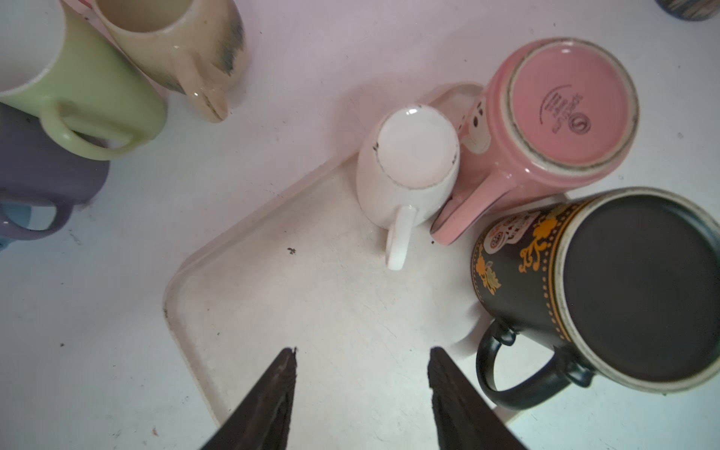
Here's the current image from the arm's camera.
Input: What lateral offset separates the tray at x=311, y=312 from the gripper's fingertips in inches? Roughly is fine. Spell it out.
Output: left: two inches
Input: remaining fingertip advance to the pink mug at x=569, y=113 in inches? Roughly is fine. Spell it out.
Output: four inches
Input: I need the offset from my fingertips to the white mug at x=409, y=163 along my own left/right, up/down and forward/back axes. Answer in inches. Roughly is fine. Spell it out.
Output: right: one inch; up: two inches; forward: four inches
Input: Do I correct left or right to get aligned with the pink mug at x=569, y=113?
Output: right
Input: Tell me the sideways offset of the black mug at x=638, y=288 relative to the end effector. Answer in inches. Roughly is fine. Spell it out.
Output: right: six inches
